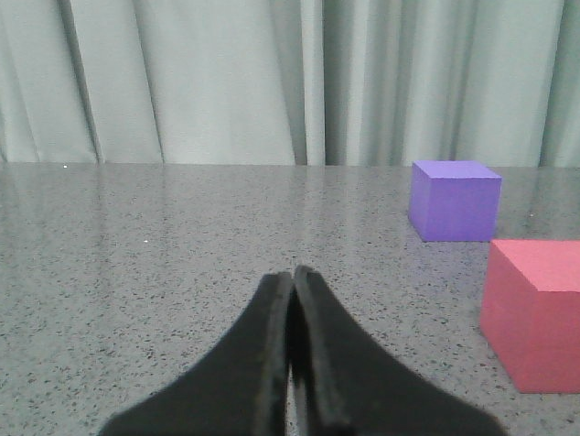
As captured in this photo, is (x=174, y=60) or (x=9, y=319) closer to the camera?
(x=9, y=319)

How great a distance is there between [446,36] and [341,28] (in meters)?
0.141

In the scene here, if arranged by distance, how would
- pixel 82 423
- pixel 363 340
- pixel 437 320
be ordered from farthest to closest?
pixel 437 320 > pixel 82 423 > pixel 363 340

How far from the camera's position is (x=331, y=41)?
61.3cm

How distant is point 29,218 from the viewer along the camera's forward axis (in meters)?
0.463

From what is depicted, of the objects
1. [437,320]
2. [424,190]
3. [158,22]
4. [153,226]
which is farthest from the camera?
[158,22]

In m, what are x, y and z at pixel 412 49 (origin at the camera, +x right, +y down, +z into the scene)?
(0.170, -0.236, 0.620)

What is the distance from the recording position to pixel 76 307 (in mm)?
309

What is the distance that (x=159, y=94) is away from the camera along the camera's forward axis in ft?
2.083

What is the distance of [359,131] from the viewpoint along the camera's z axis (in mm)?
644

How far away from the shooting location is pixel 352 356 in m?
0.077

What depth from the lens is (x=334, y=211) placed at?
477mm

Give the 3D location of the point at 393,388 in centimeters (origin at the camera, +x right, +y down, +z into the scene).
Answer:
(1.5, 2.5, 6.8)

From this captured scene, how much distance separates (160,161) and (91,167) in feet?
0.315

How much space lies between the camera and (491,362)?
0.253 metres

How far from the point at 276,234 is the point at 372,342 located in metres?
0.336

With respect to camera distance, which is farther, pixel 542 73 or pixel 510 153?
pixel 510 153

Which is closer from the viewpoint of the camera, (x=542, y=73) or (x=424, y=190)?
(x=424, y=190)

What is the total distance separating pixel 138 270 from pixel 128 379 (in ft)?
0.411

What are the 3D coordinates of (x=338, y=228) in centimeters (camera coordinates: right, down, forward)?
(4.6, 1.0, 43.4)

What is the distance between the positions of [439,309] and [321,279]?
215 mm

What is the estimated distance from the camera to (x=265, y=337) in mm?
84

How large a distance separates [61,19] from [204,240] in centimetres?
41.3
